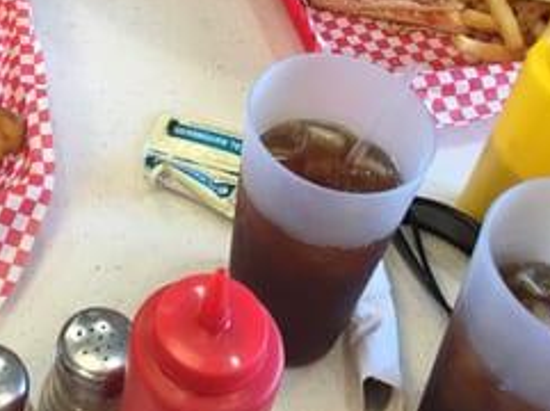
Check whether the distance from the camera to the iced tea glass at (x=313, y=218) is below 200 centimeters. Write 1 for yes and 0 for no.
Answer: 1
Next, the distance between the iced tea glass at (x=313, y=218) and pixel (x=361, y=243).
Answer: roughly 27 millimeters
